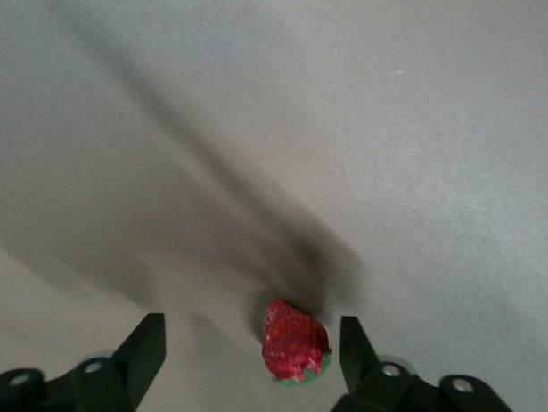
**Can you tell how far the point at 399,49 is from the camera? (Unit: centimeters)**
Relative to the camera, the point at 399,49 sits at a depth of 13.3 centimeters.

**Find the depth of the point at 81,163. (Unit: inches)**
From the lens, the point at 81,163 is about 6.0 inches away.

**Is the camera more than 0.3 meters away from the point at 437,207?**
no

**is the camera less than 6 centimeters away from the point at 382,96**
no

